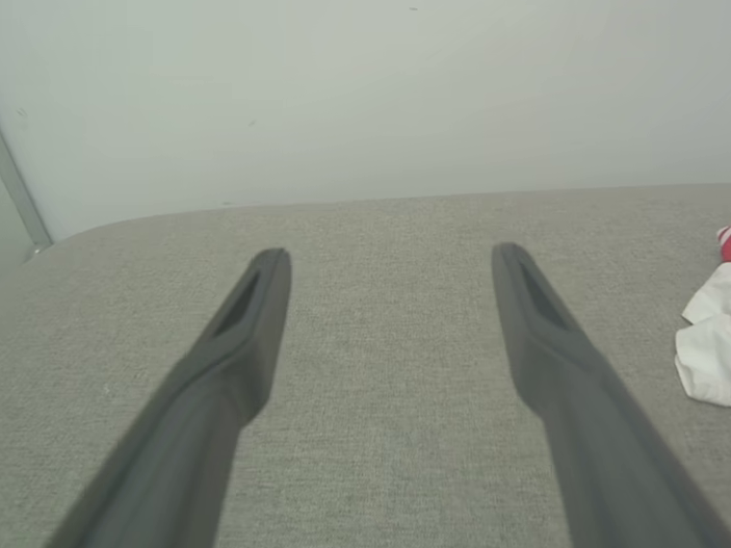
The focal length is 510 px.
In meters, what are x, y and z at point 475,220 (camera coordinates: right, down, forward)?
(0.094, -0.045, 0.425)

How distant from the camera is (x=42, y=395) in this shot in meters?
0.314

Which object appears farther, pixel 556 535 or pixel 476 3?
pixel 476 3

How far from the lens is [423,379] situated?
0.276 meters

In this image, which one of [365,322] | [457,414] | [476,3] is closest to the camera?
[457,414]

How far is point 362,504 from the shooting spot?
8.93 inches

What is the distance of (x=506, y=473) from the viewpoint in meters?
0.227

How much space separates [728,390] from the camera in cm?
23.4

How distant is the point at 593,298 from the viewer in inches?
12.20

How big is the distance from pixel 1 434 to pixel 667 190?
1.710ft

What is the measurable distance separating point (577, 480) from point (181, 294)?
0.353 meters

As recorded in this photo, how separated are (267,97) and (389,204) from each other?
9.90 inches

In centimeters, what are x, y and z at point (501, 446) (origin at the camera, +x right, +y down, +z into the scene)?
(6.3, 7.9, 23.7)

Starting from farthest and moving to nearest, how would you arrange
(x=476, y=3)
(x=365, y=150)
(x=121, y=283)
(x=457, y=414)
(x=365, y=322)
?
(x=365, y=150)
(x=476, y=3)
(x=121, y=283)
(x=365, y=322)
(x=457, y=414)

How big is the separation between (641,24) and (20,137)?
0.794m

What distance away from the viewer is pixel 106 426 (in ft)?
0.932

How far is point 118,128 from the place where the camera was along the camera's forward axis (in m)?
0.673

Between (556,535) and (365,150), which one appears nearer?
(556,535)

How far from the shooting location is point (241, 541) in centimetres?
22.4

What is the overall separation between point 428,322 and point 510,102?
0.388 meters

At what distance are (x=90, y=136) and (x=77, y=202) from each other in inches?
4.23

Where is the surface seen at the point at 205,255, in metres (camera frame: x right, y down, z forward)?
(-0.130, -0.016, 0.431)

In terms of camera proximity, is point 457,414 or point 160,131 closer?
point 457,414
